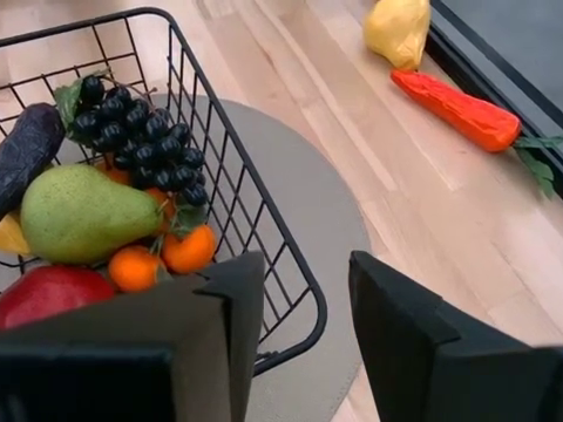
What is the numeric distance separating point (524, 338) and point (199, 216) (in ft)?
0.977

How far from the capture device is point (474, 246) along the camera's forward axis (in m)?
0.372

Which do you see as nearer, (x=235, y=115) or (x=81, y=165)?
(x=81, y=165)

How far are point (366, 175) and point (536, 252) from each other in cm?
17.8

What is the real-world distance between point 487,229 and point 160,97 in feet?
1.225

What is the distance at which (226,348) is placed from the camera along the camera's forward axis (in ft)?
0.227

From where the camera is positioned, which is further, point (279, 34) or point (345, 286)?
point (279, 34)

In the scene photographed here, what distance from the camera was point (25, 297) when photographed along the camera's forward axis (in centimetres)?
21.8

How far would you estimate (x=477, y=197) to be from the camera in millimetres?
399

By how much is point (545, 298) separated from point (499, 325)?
0.187 ft

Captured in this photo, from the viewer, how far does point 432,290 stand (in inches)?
13.65

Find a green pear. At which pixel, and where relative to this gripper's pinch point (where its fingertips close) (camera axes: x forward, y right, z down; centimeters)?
(82,213), offset (14.8, -14.5, -1.7)

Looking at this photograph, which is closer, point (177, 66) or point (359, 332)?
point (359, 332)

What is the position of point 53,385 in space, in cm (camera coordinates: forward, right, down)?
(3.4, -2.1, 1.6)

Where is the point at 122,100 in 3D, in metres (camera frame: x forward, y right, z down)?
(0.291, -0.126, -0.087)

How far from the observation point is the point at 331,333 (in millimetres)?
318

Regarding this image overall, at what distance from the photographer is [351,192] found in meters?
0.385

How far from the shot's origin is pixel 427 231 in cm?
37.4
